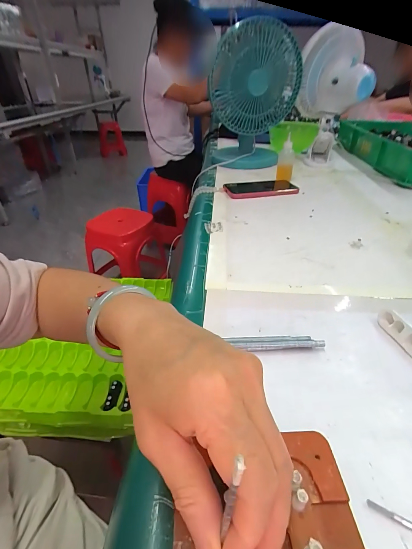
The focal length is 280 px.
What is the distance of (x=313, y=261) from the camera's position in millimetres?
394

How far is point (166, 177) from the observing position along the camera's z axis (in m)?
1.716

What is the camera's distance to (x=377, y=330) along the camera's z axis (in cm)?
28.5

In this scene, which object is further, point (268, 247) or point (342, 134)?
point (342, 134)

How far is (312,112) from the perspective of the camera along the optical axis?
863 millimetres

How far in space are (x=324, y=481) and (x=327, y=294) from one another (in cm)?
21.0

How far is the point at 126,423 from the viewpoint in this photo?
1.540 feet

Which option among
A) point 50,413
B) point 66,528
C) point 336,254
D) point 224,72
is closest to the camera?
point 66,528

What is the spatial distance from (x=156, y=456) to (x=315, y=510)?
9.8 cm

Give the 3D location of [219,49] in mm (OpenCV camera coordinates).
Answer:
(34, -583, 712)

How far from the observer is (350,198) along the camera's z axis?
0.576 m

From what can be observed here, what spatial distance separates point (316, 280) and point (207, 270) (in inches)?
5.55

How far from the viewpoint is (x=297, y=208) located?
55.3cm

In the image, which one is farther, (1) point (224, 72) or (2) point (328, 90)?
(2) point (328, 90)

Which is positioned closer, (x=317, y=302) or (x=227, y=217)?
(x=317, y=302)

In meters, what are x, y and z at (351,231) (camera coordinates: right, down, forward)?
(0.245, -0.072, 0.463)

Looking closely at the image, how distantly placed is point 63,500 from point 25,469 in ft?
0.183

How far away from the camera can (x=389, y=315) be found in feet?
0.939

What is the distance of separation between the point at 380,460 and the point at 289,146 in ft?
2.031

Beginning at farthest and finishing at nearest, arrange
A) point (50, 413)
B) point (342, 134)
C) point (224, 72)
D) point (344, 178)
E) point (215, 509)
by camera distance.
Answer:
point (342, 134), point (344, 178), point (224, 72), point (50, 413), point (215, 509)

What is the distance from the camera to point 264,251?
1.353 ft

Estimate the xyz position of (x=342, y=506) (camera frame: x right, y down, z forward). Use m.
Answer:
(0.076, 0.129, 0.153)

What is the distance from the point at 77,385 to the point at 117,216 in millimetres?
1011
